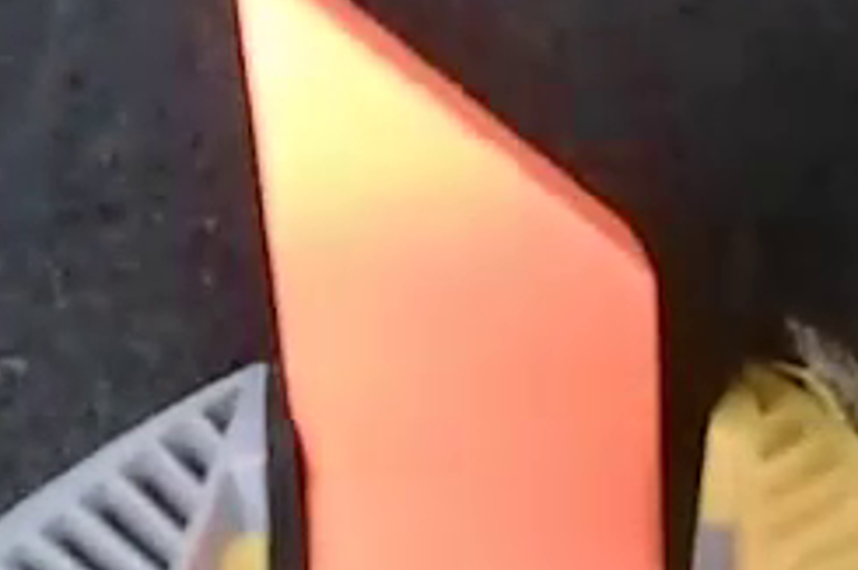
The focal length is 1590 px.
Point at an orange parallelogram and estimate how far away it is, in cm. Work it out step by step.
Position in the image: (464, 302)
Opposite edges: (292, 409), (657, 362)
Size in the image = sqrt((657 - 292)^2 + (409 - 362)^2) = 368 px
Actual size: about 2.5 cm
Depth = focal length * actual size / size in the image = 1590 * 2.5 / 368 = 10.8 cm
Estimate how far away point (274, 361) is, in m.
0.113
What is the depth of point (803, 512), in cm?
10.4
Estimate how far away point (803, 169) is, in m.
0.108
